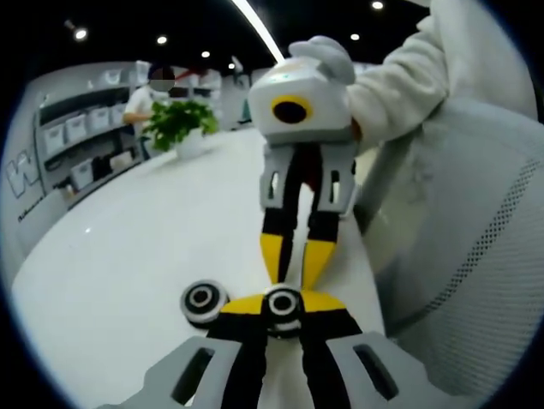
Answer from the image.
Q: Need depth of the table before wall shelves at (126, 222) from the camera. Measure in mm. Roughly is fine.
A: 294 mm
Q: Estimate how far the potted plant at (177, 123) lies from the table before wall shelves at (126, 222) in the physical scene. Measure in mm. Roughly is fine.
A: 519 mm
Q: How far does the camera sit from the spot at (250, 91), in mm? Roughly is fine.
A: 108 mm
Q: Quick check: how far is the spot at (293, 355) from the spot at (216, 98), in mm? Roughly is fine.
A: 4765 mm
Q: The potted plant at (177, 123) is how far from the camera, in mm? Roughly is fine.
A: 641 mm
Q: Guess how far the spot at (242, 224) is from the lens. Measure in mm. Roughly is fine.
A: 249 mm
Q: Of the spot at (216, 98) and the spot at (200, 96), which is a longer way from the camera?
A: The spot at (216, 98)
